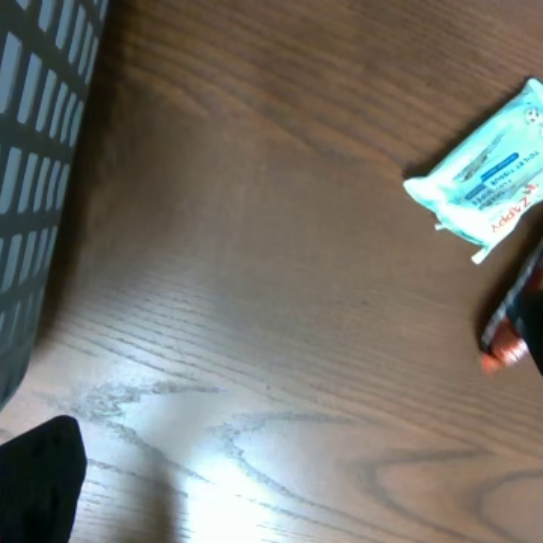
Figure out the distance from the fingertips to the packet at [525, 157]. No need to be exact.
About 0.31m.
